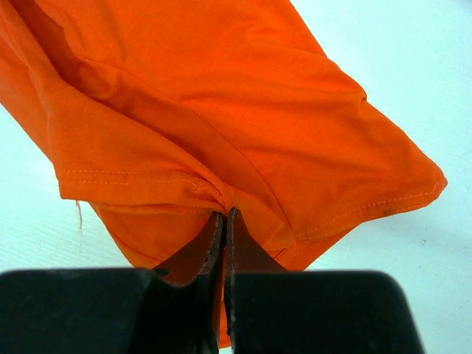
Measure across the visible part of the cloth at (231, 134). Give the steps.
True size: about 27.0 cm
Edge pixels: (29, 134), (405, 134)
Size in the image = 405 - 29 = 376 px
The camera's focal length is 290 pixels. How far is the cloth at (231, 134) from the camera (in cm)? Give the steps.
Distance = focal length * true size / size in the image = 290 * 27.0 / 376 = 20.8 cm
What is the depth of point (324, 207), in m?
0.209
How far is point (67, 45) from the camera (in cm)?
20.2
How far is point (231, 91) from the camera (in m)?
0.206
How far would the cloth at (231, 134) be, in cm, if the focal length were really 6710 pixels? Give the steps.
Distance = focal length * true size / size in the image = 6710 * 27.0 / 376 = 481.8 cm
